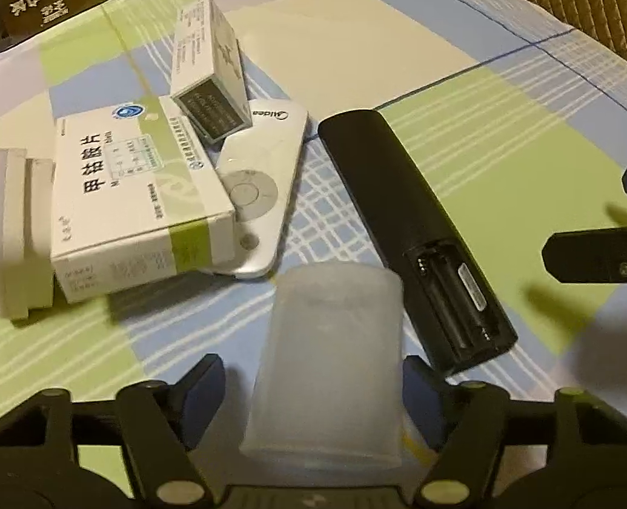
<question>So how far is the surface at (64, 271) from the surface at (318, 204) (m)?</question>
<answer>roughly 0.125 m</answer>
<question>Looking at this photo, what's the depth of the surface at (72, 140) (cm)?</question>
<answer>roughly 19.8 cm</answer>
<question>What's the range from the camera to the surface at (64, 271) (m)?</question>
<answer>roughly 0.147 m</answer>
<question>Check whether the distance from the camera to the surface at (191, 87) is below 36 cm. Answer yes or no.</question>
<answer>yes</answer>
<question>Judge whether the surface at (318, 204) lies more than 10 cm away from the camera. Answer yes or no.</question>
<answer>yes</answer>
